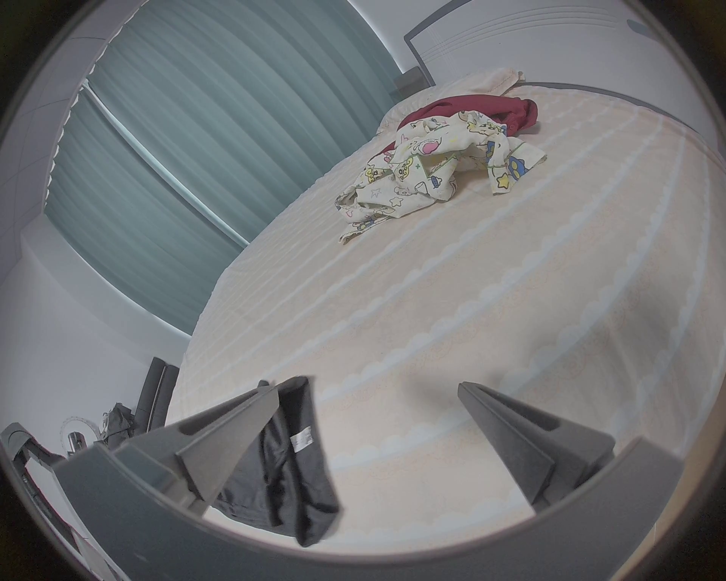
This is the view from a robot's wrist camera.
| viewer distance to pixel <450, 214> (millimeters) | 257 |
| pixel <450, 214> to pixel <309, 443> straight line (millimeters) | 348 |
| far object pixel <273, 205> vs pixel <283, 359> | pixel <273, 205> |
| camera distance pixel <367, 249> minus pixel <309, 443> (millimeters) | 144 |
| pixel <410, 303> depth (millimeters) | 219 |
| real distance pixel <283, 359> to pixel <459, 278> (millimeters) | 283 |
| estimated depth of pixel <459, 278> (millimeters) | 198 |
